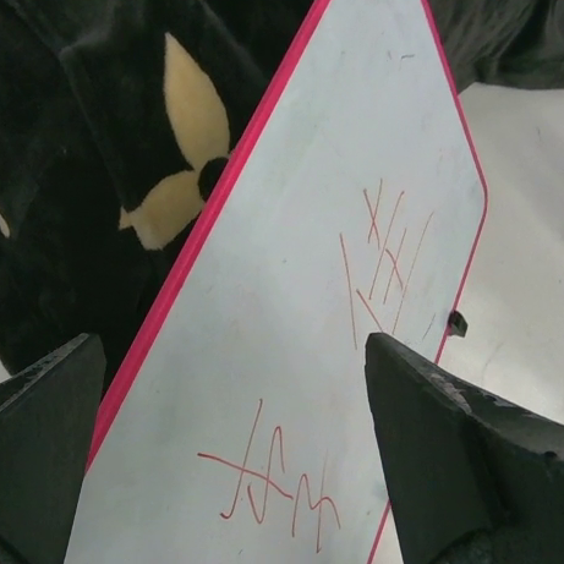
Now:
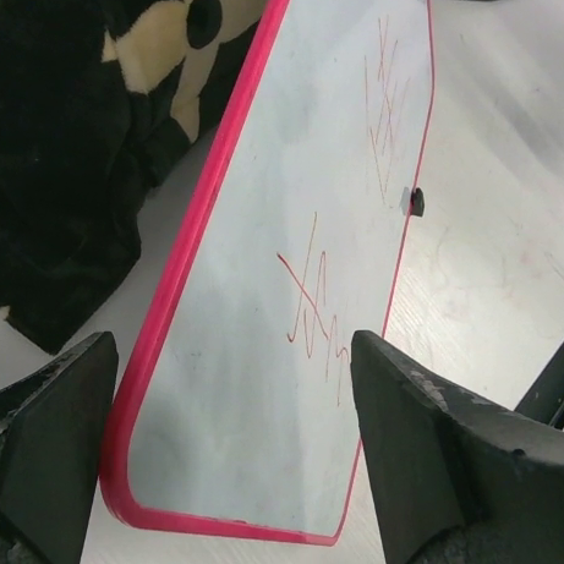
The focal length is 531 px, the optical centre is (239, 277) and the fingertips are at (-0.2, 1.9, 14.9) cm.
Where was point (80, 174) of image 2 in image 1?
[109, 312]
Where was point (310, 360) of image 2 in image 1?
[261, 525]
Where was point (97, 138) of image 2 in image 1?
[118, 289]
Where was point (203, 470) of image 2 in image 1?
out of view
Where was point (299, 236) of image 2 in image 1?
[232, 429]
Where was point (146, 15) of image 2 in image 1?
[156, 189]
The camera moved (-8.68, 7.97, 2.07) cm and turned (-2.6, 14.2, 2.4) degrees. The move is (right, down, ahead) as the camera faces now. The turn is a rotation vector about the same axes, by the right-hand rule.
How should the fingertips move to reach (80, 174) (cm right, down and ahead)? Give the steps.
Match in image 1: (109, 312)
Lens distortion: small
Without the rotation = (109, 312) rotated by (2.6, -14.2, -2.4) degrees = (-41, 299)
Shift in y = 299 - 174 = 125 px
Pixels from centre = 299 - 277 = 22 px
Depth = (focal length * move down - pixels from centre * move ahead) / shift = (531 * 7.97 - 22 * 2.07) / 125 = (4232.07 - 45.54) / 125 = 4186.53 / 125 = 33.5 cm
Right of the camera = (x - centre x) * depth / focal length = (80 - 239) * 33.5 / 531 = -10.0 cm
Down from the camera = (y - centre y) * depth / focal length = (174 - 277) * 33.5 / 531 = -6.5 cm
Offset = (right, down, depth) - fingertips = (-10.0, -6.5, 33.5) - (-0.2, 1.9, 14.9) = (-9.8, -8.4, 18.6) cm
Between the fingers? no
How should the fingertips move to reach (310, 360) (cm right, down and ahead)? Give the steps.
Match in image 1: (261, 525)
Lens distortion: small
Without the rotation = (261, 525) rotated by (2.6, -14.2, -2.4) degrees = (139, 502)
Shift in x = 139 - 310 = -171 px
Pixels from centre = 139 - 239 = -100 px
Depth = (focal length * move right - pixels from centre * move ahead) / shift = (531 * (-8.68) - (-100) * 2.07) / (-171) = (-4609.08 - (-207)) / (-171) = -4402.08 / (-171) = 25.7 cm
Right of the camera = (x - centre x) * depth / focal length = (310 - 239) * 25.7 / 531 = 3.4 cm
Down from the camera = (y - centre y) * depth / focal length = (360 - 277) * 25.7 / 531 = 4.0 cm
Offset = (right, down, depth) - fingertips = (3.4, 4.0, 25.7) - (-0.2, 1.9, 14.9) = (3.6, 2.1, 10.8) cm
Between the fingers? no
